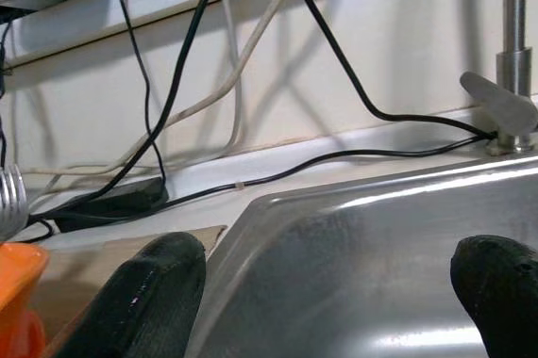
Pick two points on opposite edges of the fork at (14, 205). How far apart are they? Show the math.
Real span: about 4.9 cm
Edges: (14, 165), (14, 235)
Span in pixels = 235 - 165 = 70 px
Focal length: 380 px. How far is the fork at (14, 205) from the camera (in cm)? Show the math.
Depth = focal length * real span / span in pixels = 380 * 4.9 / 70 = 26.6 cm
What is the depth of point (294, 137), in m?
0.453
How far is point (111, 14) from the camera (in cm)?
39.4
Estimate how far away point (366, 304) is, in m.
0.385
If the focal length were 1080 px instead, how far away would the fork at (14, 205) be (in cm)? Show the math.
Depth = focal length * real span / span in pixels = 1080 * 4.9 / 70 = 75.6 cm
